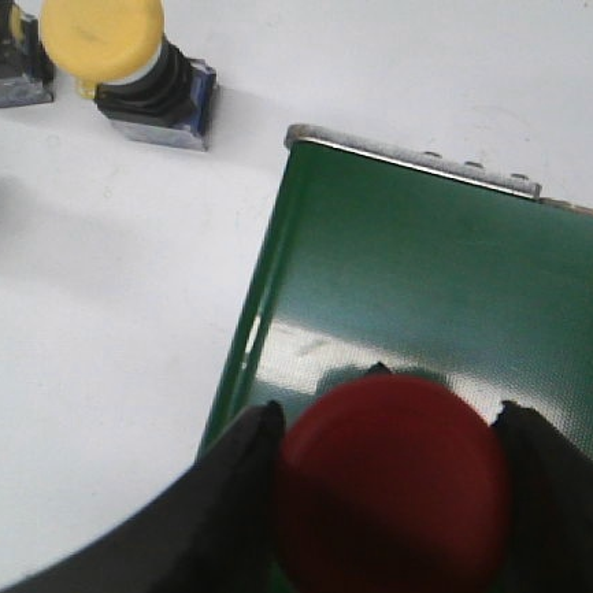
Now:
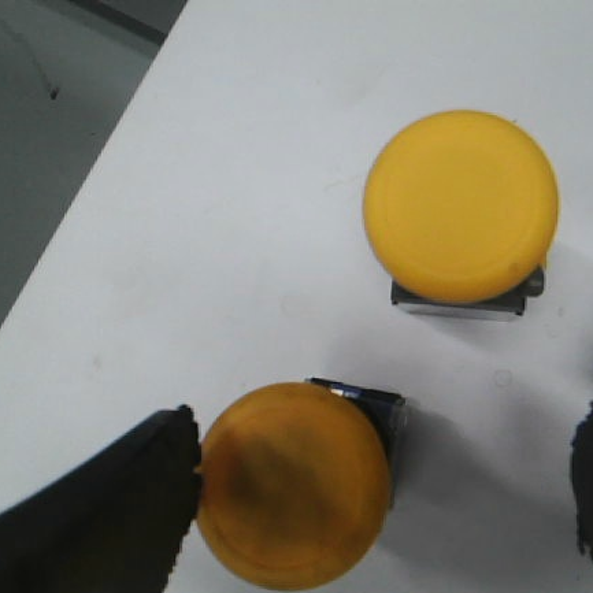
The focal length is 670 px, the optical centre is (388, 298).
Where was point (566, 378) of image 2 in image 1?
[95, 135]
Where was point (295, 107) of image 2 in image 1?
out of view
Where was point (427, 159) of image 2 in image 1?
out of view
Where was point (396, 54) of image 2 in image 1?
out of view
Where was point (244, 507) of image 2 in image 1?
out of view
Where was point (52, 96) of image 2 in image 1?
out of view
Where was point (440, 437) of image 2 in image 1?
[13, 193]
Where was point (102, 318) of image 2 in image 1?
out of view
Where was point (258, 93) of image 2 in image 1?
out of view
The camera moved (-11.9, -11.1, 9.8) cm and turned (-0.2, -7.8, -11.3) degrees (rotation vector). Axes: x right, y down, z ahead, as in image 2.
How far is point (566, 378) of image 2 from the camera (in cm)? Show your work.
Same point in image 1: (95, 135)
Lens distortion: small
Corrected for the turn = (95, 135) rotated by (0.2, 7.8, 11.3) degrees = (233, 97)
Parallax in x = 233 − 566 = -333 px
Pixels from centre = 233 − 388 = -155 px
Depth = (focal length × move right − pixels from centre × move ahead) ÷ parallax = (670 × (-11.9) − (-155) × 9.8) ÷ (-333) = (-7973 − (-1519)) ÷ (-333) = -6454 ÷ (-333) = 19.4 cm
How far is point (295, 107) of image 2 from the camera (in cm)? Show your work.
Same point in image 1: out of view, so can't triangulate
Estimated depth ≈ 21.9 cm
